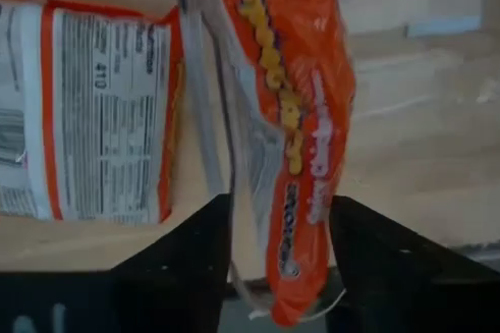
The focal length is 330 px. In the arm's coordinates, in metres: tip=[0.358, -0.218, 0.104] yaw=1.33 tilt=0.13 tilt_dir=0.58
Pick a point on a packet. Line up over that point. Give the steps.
Packet: pixel (64, 68)
Spot straight below the gripper: (284, 210)
Gap right in the picture ≈ -0.095 m
Gap up in the picture ≈ 0.034 m
Picture right, in the arm's axes = (cos(yaw), sin(yaw)) = (cos(1.33), sin(1.33)) = (0.238, 0.971)
Picture up, in the arm's axes = (-sin(yaw), cos(yaw)) = (-0.971, 0.238)
Move = gap right × picture right + gap up × picture up = -0.095 × (0.238, 0.971) + 0.034 × (-0.971, 0.238) = (-0.056, -0.084) m
Goal = tip + move = (0.358, -0.218) + (-0.056, -0.084) = (0.302, -0.302) m
Length of the move = √((-0.056)² + (-0.084)²) = 0.101 m
Lined up before the move (within 0.02 m)? 0.101 ≥ 0.02, so no
